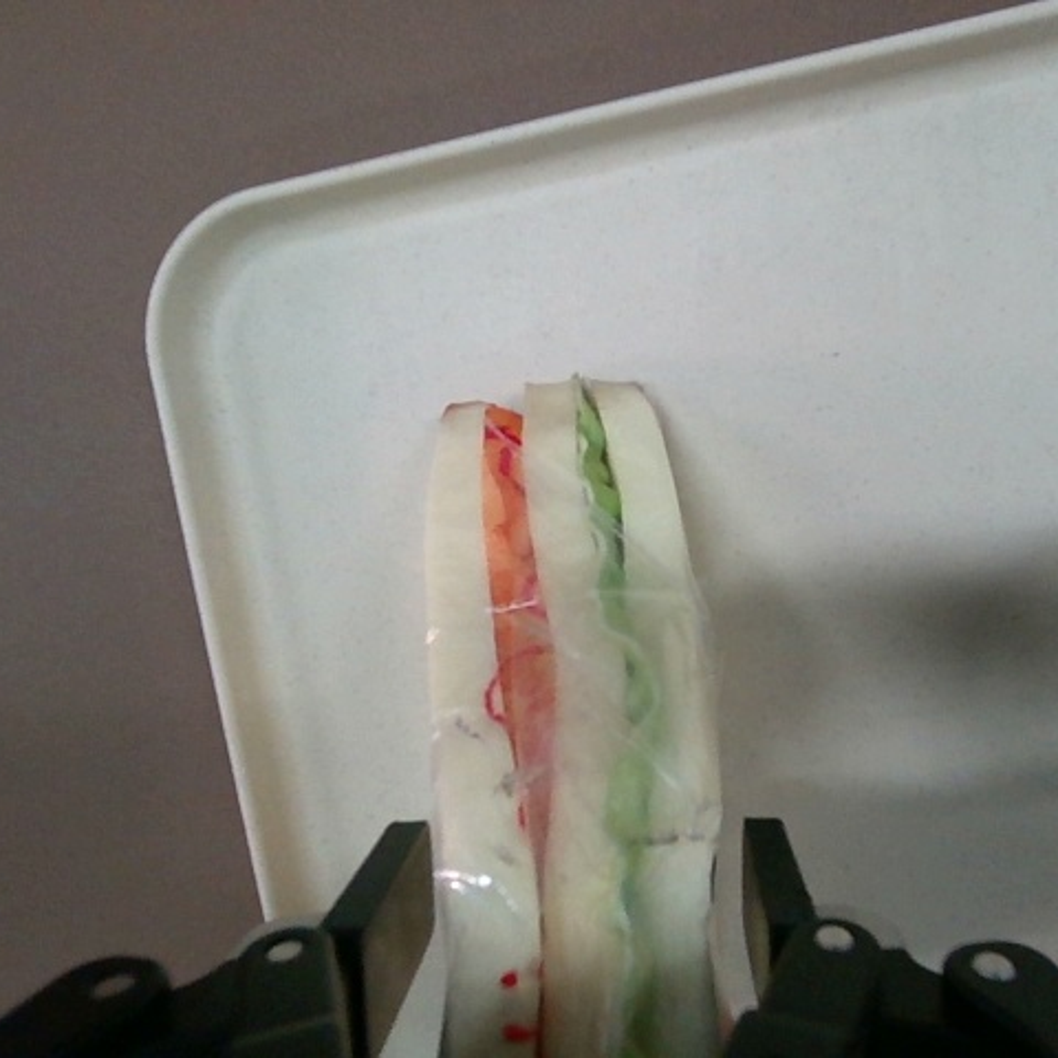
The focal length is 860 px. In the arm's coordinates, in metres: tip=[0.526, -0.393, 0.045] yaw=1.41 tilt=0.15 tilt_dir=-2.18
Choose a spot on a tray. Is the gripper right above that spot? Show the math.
Tray: at (970, 303)
Spot straight below the gripper: (578, 815)
Gap right in the image ≈ 0.080 m
Gap up in the image ≈ 0.100 m
Image right, in the arm's axes = (cos(yaw), sin(yaw)) = (cos(1.41), sin(1.41)) = (0.160, 0.987)
Image up, in the arm's axes = (-sin(yaw), cos(yaw)) = (-0.987, 0.160)
Move = gap right * image right + gap up * image up = 0.080 * (0.160, 0.987) + 0.100 * (-0.987, 0.160) = (-0.086, 0.095) m
Goal = tip + move = (0.526, -0.393) + (-0.086, 0.095) = (0.440, -0.298) m
Distance to move = sqrt((-0.086)^2 + 0.095^2) = 0.128 m
Lined up (within 0.02 m)? 0.128 >= 0.02, so no
